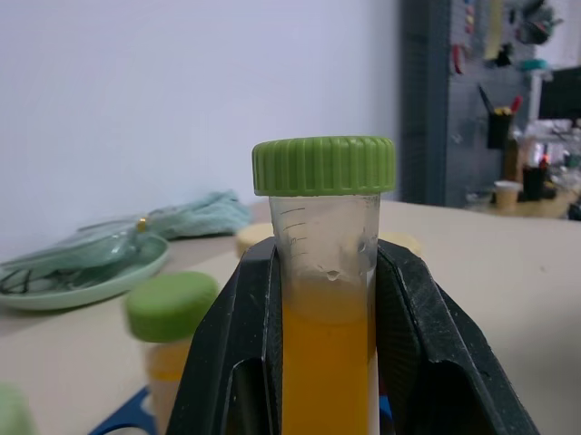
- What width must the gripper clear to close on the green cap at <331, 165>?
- 0.012 m.
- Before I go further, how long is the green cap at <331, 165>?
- 0.031 m.
